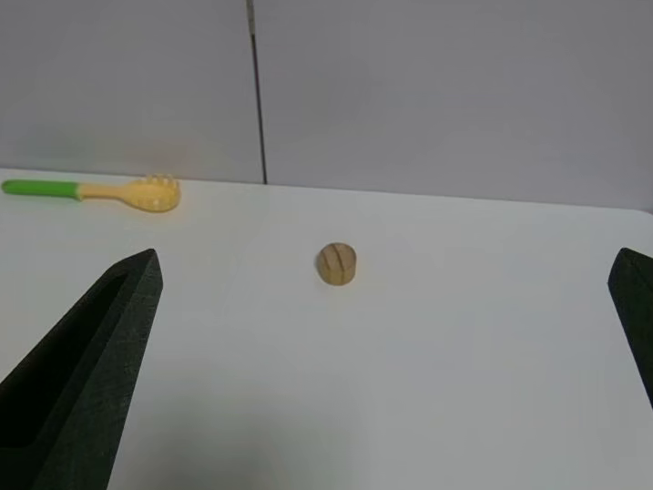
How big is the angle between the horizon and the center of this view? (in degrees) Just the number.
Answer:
50
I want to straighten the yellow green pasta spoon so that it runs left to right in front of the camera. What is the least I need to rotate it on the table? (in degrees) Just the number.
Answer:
2
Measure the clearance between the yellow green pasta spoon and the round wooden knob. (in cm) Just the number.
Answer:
14.7
